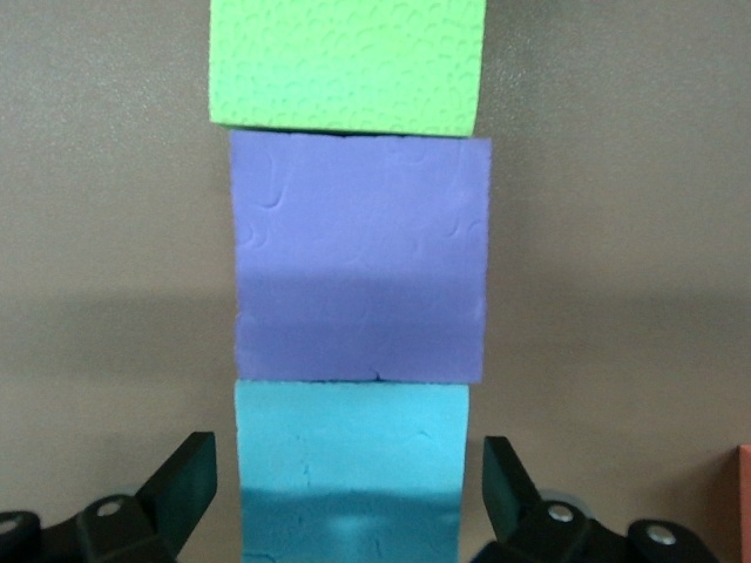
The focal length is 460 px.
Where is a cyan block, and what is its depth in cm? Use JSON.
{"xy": [349, 463], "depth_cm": 11.9}
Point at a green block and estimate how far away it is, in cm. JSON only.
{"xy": [346, 65], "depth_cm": 10.3}
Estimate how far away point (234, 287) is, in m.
0.17
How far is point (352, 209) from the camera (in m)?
0.11
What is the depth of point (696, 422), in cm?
17.3
